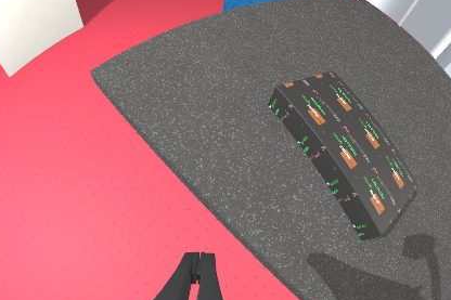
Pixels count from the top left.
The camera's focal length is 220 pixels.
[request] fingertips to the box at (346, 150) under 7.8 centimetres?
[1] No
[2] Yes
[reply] 1
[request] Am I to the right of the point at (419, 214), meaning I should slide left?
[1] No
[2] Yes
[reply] 1
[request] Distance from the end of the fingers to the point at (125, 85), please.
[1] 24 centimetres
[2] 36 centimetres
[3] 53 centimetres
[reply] 1
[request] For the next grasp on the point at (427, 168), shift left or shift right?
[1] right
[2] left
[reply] 1
